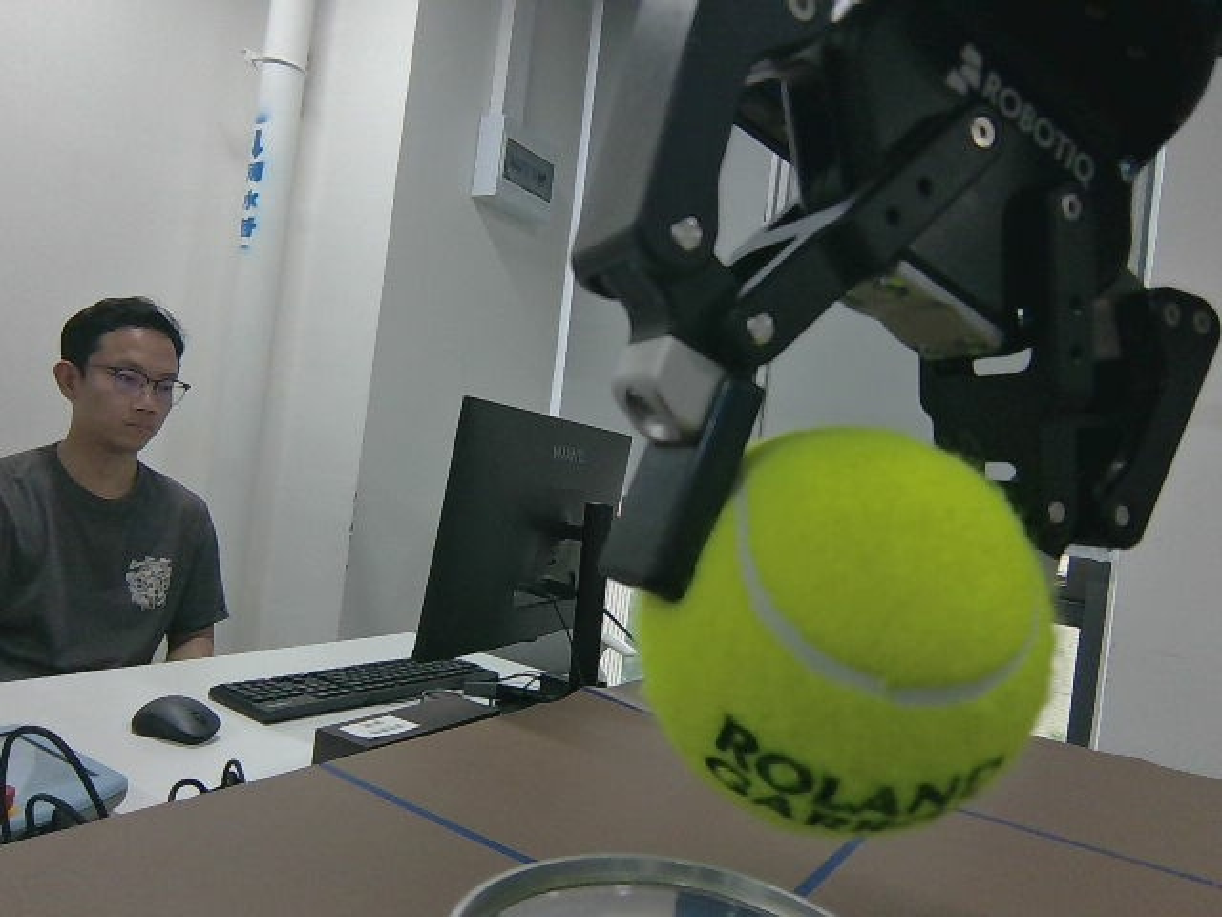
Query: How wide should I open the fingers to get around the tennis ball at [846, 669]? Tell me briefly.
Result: The true width of the tennis ball at [846, 669] is 6 cm.
